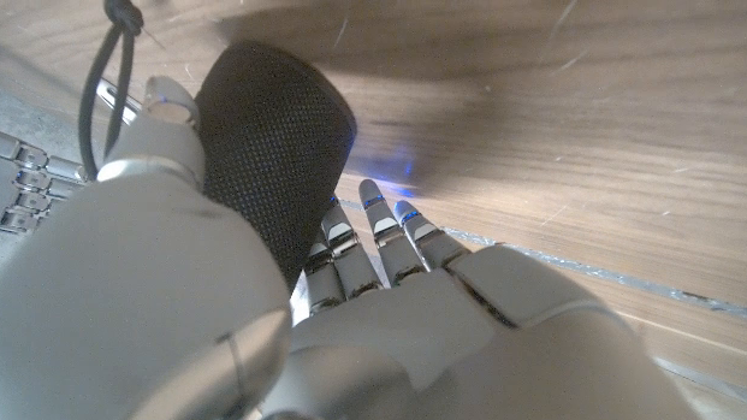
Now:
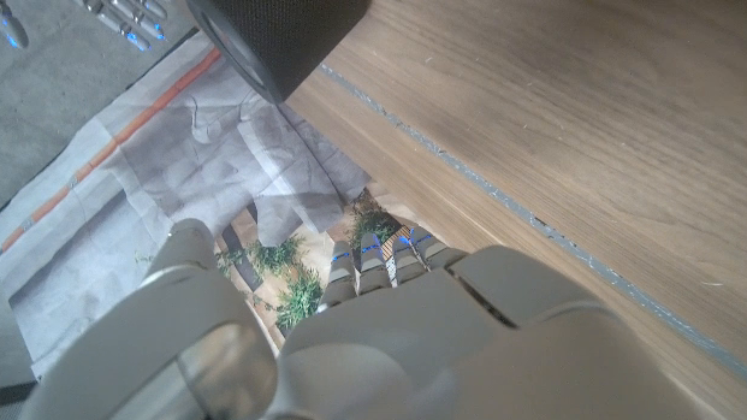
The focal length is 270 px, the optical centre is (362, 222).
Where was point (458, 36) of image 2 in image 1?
[517, 142]
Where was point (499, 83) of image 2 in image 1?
[605, 177]
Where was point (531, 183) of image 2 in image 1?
[674, 264]
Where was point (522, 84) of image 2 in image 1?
[659, 173]
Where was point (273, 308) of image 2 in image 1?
out of view
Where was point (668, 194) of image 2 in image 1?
out of view
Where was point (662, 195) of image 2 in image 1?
out of view
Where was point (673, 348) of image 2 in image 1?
out of view
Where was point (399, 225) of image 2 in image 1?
hidden
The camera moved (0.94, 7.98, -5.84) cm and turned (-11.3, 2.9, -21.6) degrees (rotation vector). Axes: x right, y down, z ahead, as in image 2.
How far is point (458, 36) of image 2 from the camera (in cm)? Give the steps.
Same point in image 1: (517, 142)
Lens distortion: small, but non-square pixels can throw off triangulation
Estimated depth ≈ 16.9 cm
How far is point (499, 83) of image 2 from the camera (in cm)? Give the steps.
Same point in image 1: (605, 177)
Lens distortion: small, but non-square pixels can throw off triangulation
Estimated depth ≈ 17.2 cm
